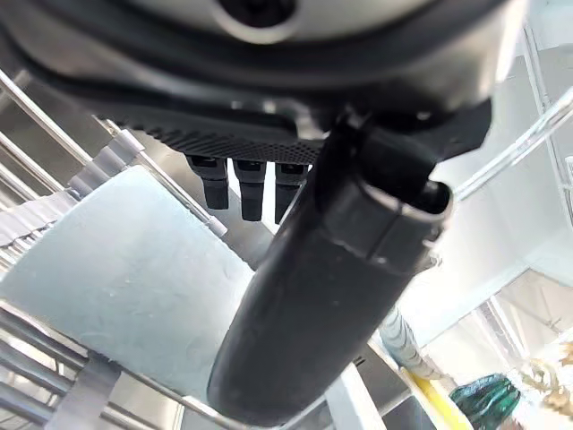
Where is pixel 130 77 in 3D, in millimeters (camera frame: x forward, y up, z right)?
(46, 25, -29)

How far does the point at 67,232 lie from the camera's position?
0.318 feet

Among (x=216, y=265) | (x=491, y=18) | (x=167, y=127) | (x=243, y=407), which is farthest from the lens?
(x=216, y=265)

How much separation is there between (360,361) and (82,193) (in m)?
0.424

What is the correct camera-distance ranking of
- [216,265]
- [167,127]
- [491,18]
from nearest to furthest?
[491,18], [167,127], [216,265]

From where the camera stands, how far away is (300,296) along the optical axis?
0.062m

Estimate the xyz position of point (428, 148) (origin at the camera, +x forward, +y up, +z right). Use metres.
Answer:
(0.050, 0.014, 0.024)

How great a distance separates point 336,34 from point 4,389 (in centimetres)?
14.4

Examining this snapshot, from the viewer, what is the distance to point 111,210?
10.4 centimetres

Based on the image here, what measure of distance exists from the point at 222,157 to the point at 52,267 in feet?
0.232

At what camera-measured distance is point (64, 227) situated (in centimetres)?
9.7

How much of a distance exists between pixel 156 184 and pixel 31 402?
9.0cm

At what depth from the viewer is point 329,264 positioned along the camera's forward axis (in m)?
0.058

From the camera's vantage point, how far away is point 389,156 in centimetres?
5.1

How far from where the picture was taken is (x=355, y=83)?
0.046 metres

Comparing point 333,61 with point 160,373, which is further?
point 160,373

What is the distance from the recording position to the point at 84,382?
0.350 ft

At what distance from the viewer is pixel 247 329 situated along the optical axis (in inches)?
2.84

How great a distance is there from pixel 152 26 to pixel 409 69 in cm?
3.9

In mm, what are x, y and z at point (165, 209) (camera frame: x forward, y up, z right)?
(115, 7, -56)

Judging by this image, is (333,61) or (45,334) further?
(45,334)

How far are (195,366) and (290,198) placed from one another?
0.083m

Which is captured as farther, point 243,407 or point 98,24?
point 243,407
